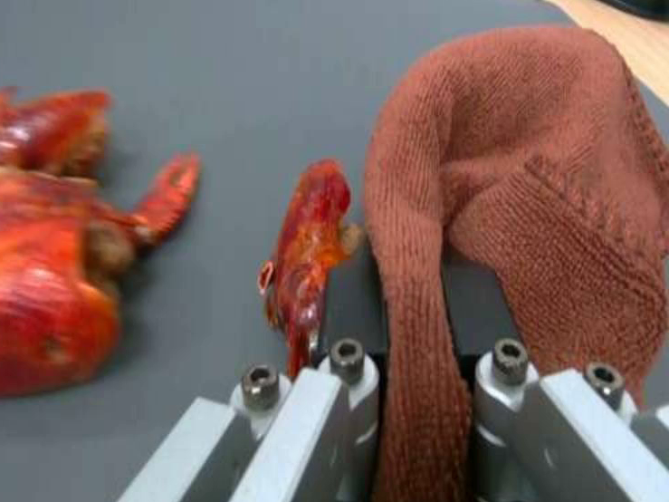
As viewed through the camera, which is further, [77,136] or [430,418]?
[77,136]

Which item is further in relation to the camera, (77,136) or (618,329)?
(77,136)

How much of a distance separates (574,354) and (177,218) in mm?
154

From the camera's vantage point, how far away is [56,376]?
0.465 feet

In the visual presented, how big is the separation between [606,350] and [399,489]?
0.241 ft

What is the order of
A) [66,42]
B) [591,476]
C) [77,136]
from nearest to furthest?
[591,476], [77,136], [66,42]

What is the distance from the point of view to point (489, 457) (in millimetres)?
88

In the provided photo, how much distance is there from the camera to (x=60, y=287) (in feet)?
0.455

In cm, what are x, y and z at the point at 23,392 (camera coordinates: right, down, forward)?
(-9.5, 3.2, 14.2)

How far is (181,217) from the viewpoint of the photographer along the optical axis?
7.62 inches

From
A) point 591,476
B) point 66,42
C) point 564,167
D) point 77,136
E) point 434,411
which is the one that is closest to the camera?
point 591,476

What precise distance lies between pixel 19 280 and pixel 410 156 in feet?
0.385

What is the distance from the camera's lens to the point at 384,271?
0.349ft

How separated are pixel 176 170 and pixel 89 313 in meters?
0.076

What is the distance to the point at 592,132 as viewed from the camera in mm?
131

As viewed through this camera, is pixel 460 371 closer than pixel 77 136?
Yes

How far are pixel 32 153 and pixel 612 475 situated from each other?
0.669 ft

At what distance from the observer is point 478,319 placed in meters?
0.101

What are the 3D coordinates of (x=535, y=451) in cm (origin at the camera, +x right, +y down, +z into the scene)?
(3.7, 2.7, 7.8)

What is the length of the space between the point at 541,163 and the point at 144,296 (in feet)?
0.462

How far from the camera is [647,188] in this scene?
145 mm

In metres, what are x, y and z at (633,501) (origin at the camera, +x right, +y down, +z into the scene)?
(0.040, 0.025, 0.057)

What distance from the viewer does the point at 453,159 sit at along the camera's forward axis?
0.135 metres
